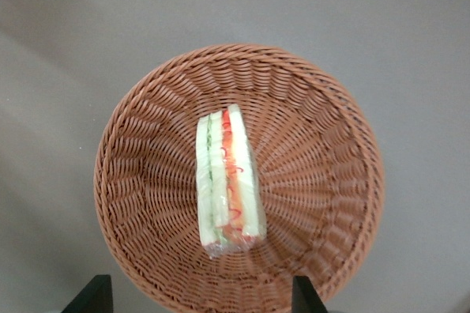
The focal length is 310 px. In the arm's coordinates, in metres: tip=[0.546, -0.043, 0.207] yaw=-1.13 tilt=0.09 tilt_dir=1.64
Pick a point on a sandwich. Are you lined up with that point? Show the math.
Sandwich: pixel (228, 182)
Going straight down, the gripper lands at: (218, 236)
Error right in the image: about 0.006 m
Error up in the image: about 0.039 m
Image right, in the arm's axes = (cos(yaw), sin(yaw)) = (cos(-1.13), sin(-1.13)) = (0.427, -0.904)
Image up, in the arm's axes = (-sin(yaw), cos(yaw)) = (0.904, 0.427)
Move = error right * image right + error up * image up = 0.006 * (0.427, -0.904) + 0.039 * (0.904, 0.427) = (0.038, 0.011) m
Target = tip + move = (0.546, -0.043) + (0.038, 0.011) = (0.584, -0.032) m
Length of the move = sqrt(0.038^2 + 0.011^2) = 0.040 m
Lined up (within 0.02 m)? 0.040 >= 0.02, so no
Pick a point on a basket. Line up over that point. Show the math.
Basket: pixel (147, 224)
Going straight down, the gripper lands at: (218, 236)
Error right in the image: about -0.097 m
Error up in the image: about -0.024 m, ignoring height (the point only appears above the landing spot because of the viewpoint)
Image right, in the arm's axes = (cos(yaw), sin(yaw)) = (cos(-1.13), sin(-1.13)) = (0.427, -0.904)
Image up, in the arm's axes = (-sin(yaw), cos(yaw)) = (0.904, 0.427)
Move = error right * image right + error up * image up = -0.097 * (0.427, -0.904) + (-0.024) * (0.904, 0.427) = (-0.063, 0.077) m
Target = tip + move = (0.546, -0.043) + (-0.063, 0.077) = (0.483, 0.034) m
Length of the move = sqrt((-0.063)^2 + 0.077^2) = 0.099 m
Already lined up (within 0.02 m)? 0.099 >= 0.02, so no
